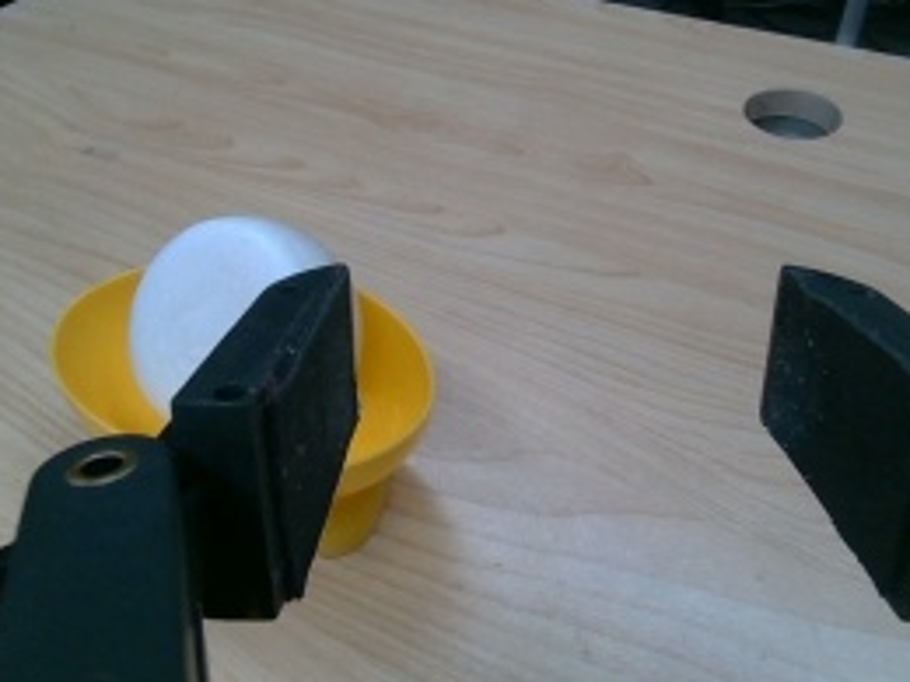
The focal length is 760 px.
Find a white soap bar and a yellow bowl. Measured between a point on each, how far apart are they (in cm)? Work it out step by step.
White soap bar: pixel (236, 253), depth ≈ 21.2 cm
Yellow bowl: pixel (89, 337), depth ≈ 24.1 cm
Difference across the image ≈ 6.2 cm
Depth difference = 24.1 − 21.2 = 2.9 cm
Straight-line distance = √(difference across the image² + depth difference²) = √(6.2² + 2.9²) = 6.8 cm
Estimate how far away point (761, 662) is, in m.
0.208
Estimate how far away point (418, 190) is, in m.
0.369
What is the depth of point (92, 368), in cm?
23.5
